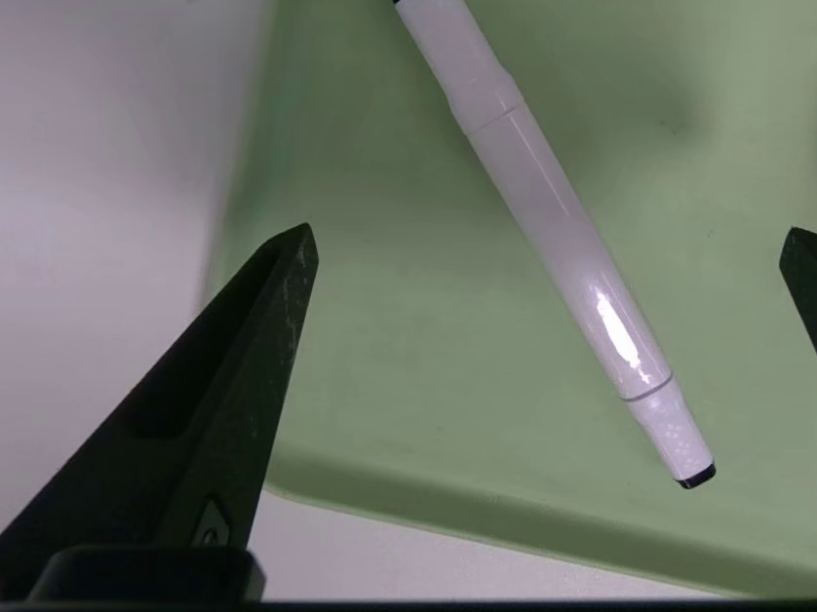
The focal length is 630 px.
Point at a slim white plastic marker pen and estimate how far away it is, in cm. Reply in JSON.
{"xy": [492, 113], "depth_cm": 14.0}
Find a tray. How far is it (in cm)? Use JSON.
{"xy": [735, 48], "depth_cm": 14.8}
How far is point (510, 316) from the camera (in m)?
0.17
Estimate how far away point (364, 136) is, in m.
0.15
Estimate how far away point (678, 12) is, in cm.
14.5
